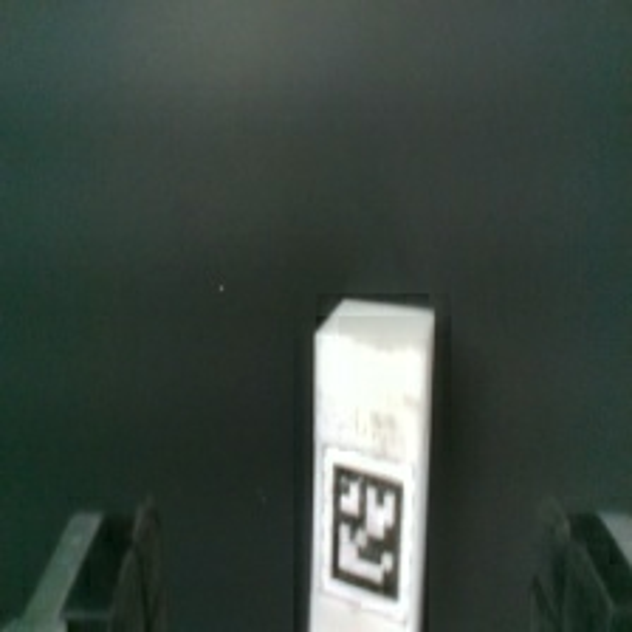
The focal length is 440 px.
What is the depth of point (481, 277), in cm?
13.6
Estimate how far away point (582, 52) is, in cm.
12.1
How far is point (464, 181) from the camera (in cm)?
13.4
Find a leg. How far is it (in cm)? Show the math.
Pixel: (373, 452)
Opposite edges: (314, 465), (427, 467)
Span in the image = sqrt((427 - 314)**2 + (467 - 465)**2) = 113 px
True span ~ 3.1 cm
Depth = focal length * true span / span in the image = 440 * 3.1 / 113 = 12.1 cm
